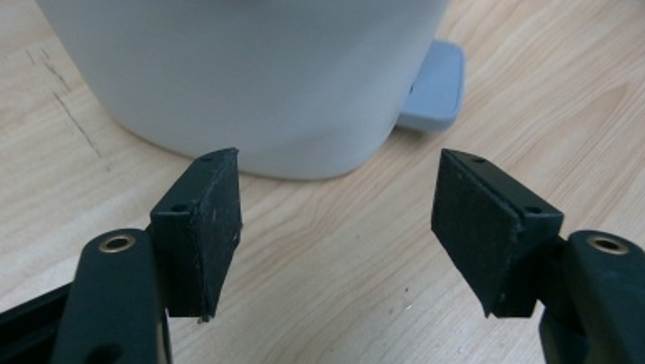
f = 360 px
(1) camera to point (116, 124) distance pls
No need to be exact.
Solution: around 21 centimeters
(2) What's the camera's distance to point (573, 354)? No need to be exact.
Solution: around 7 centimeters
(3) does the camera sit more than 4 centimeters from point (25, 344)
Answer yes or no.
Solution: yes
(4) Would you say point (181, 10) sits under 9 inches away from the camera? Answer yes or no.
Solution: yes
